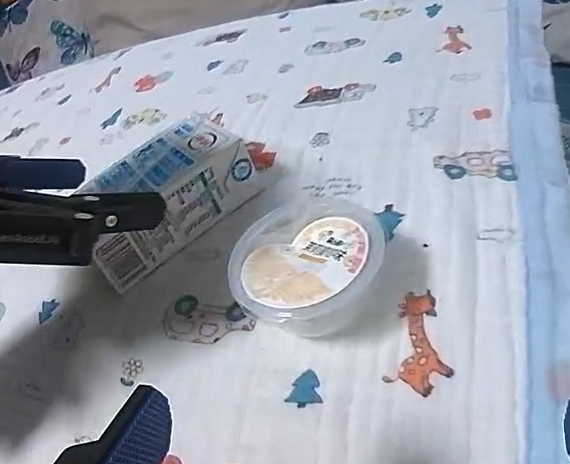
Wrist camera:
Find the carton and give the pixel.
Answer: (x=187, y=185)
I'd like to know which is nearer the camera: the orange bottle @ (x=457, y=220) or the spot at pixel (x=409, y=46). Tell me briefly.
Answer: This photo doesn't show any orange bottle.
